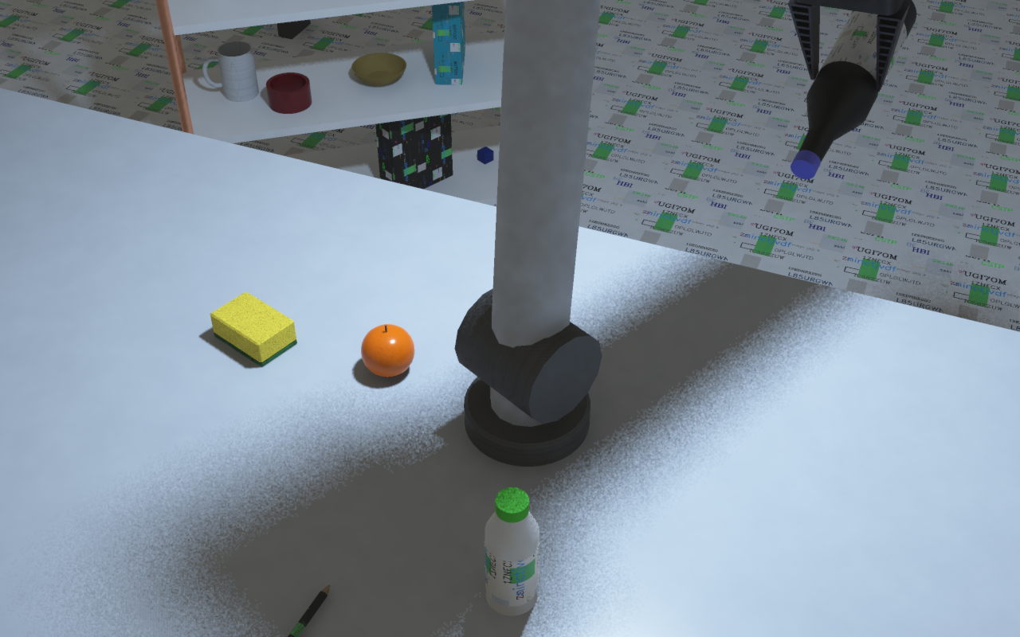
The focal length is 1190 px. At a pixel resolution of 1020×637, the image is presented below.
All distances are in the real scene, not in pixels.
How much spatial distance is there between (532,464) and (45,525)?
50.0 centimetres

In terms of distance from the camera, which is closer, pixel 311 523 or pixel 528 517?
pixel 528 517

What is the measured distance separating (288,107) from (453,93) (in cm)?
35.3

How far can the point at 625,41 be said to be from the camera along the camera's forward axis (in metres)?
3.326

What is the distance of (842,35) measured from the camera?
146.3 centimetres

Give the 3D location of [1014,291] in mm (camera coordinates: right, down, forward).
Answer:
(1053, -57, 2481)

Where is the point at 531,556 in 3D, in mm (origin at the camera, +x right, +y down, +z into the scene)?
(20, 216, 1074)

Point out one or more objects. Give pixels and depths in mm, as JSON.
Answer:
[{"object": "sponge", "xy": [253, 329], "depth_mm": 1377}]

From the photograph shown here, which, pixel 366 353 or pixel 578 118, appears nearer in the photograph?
pixel 578 118

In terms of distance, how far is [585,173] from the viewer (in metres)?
2.817

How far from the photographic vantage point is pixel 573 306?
146.6cm

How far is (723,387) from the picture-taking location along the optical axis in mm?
1357

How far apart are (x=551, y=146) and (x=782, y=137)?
6.625ft

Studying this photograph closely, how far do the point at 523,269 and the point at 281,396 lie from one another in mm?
370

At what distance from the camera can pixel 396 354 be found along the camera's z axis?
1.334 m

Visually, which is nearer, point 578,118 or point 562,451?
point 578,118

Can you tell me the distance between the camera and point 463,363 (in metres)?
1.259

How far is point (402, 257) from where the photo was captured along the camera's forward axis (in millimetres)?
1542
